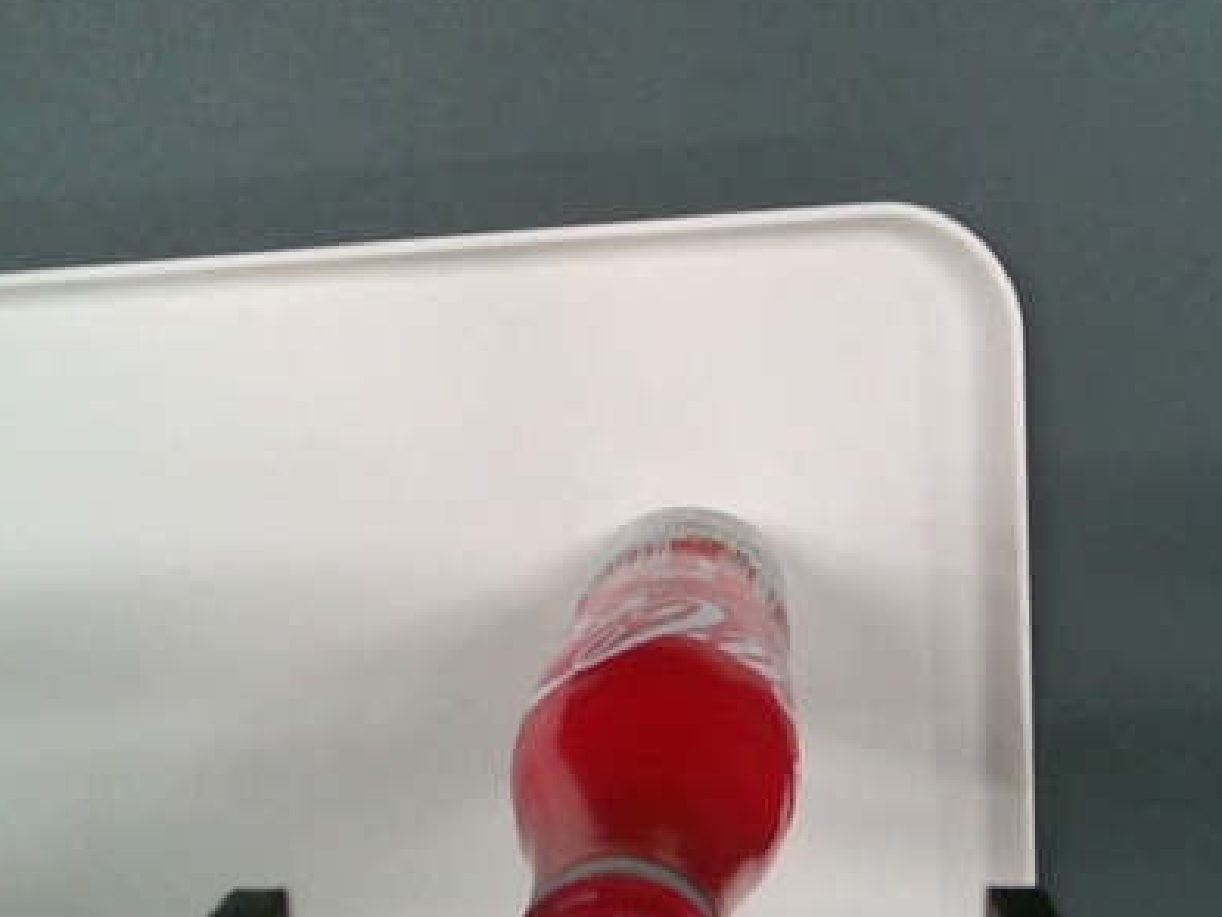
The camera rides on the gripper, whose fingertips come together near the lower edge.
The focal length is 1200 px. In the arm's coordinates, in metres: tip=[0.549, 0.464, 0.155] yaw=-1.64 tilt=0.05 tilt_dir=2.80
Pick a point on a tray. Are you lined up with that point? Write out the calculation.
Tray: pixel (66, 598)
Going straight down, the gripper lands at: (626, 913)
Offset right in the picture: about -0.164 m
Offset up in the picture: about 0.001 m
Picture right, in the arm's axes = (cos(yaw), sin(yaw)) = (cos(-1.64), sin(-1.64)) = (-0.069, -0.998)
Picture up, in the arm's axes = (-sin(yaw), cos(yaw)) = (0.998, -0.069)
Move = offset right * picture right + offset up * picture up = -0.164 * (-0.069, -0.998) + 0.001 * (0.998, -0.069) = (0.012, 0.164) m
New position = tip + move = (0.549, 0.464) + (0.012, 0.164) = (0.561, 0.628) m
Length of the move = sqrt(0.012^2 + 0.164^2) = 0.164 m
Lined up (within 0.02 m)? 0.164 >= 0.02, so no
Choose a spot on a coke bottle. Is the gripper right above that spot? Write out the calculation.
Coke bottle: pixel (648, 809)
Going straight down, the gripper lands at: (626, 913)
Offset right in the picture: about 0.002 m
Offset up in the picture: about 0.003 m
Picture right, in the arm's axes = (cos(yaw), sin(yaw)) = (cos(-1.64), sin(-1.64)) = (-0.069, -0.998)
Picture up, in the arm's axes = (-sin(yaw), cos(yaw)) = (0.998, -0.069)
Move = offset right * picture right + offset up * picture up = 0.002 * (-0.069, -0.998) + 0.003 * (0.998, -0.069) = (0.003, -0.002) m
New position = tip + move = (0.549, 0.464) + (0.003, -0.002) = (0.552, 0.462) m
Length of the move = sqrt(0.003^2 + (-0.002)^2) = 0.004 m
Lined up (within 0.02 m)? 0.004 < 0.02, so yes
